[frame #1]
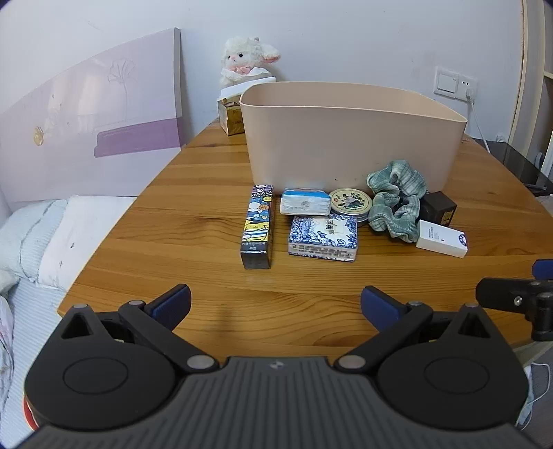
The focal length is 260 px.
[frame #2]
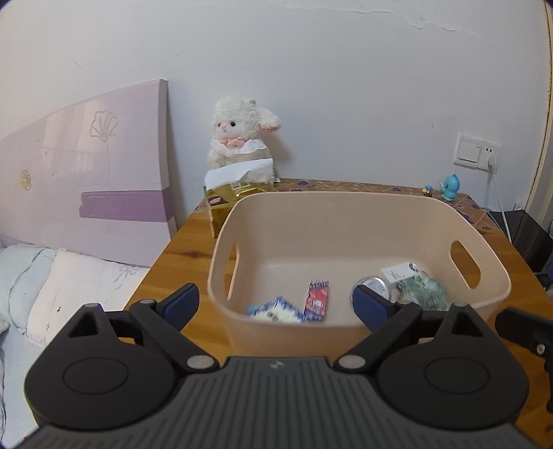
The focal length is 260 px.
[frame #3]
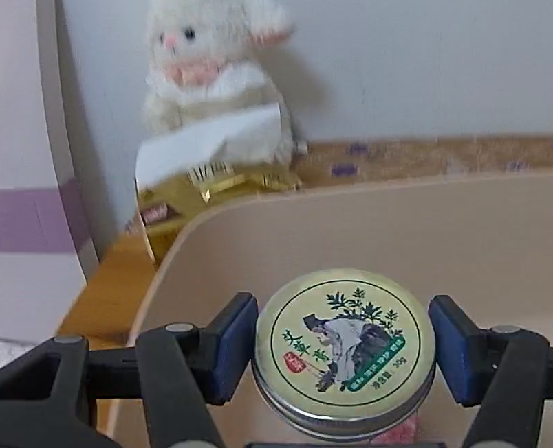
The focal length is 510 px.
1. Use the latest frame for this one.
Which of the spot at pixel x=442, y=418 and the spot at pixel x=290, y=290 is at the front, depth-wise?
The spot at pixel x=290, y=290 is nearer.
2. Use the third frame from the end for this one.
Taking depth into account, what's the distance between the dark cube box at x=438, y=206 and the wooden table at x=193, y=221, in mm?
approx 288 mm
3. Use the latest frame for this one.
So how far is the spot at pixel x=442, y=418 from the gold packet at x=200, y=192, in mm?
roughly 248 mm
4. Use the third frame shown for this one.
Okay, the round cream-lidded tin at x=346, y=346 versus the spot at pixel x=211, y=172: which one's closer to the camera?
The round cream-lidded tin at x=346, y=346 is closer.
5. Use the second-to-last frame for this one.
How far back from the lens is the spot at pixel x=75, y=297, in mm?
Maybe 648 mm.
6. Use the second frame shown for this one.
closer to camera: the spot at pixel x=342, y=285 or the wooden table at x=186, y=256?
The nearer one is the spot at pixel x=342, y=285.
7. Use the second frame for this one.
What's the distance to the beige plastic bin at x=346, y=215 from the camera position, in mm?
347 mm or so.
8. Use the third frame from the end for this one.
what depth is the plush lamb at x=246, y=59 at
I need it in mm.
562 mm, roughly.
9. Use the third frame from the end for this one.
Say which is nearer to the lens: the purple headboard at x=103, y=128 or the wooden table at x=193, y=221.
It's the wooden table.
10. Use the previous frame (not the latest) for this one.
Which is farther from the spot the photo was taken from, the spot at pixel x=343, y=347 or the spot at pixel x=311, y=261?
The spot at pixel x=311, y=261.
